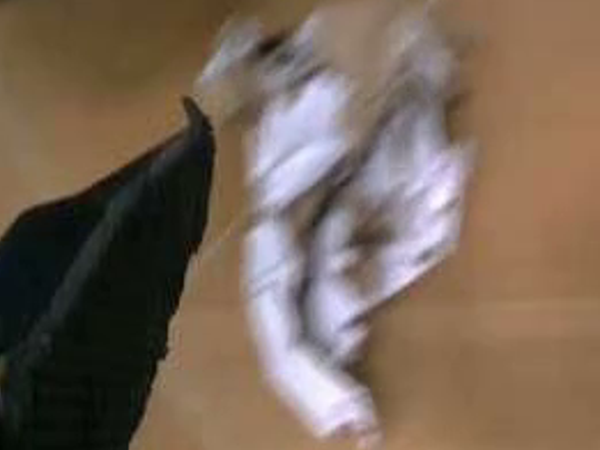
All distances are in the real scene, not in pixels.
Q1. I'd like to know the distance between the point at (316,221) and the point at (566,269). A rough figure will do. Don't use digits.
A1. ten centimetres

Q2. In this picture, how far from the camera is the point at (334,221)? A rough figure will do. Don't use digits.
A2. twenty-eight centimetres

Q3. distance from camera to the crumpled paper near (332,203)? A rough figure will do. Don't use digits.
A3. twenty-eight centimetres

Q4. Is the point at (316,221) more in the foreground than the point at (33,361)?
A4. no

Q5. What's the z-distance of the point at (522,51) from the camera? A rough figure will do. Don't use digits.
A5. thirty-three centimetres

Q6. So how far away from us is the point at (566,269) in this picture? A rough figure will do. Don't use digits.
A6. twenty-nine centimetres

Q7. How far does the point at (408,437) lie from the point of view of this shot? A rough figure will do. Don't use digits.
A7. twenty-nine centimetres

Q8. Camera distance of the point at (520,276)? A rough figure will do. Don't use digits.
A8. thirty centimetres

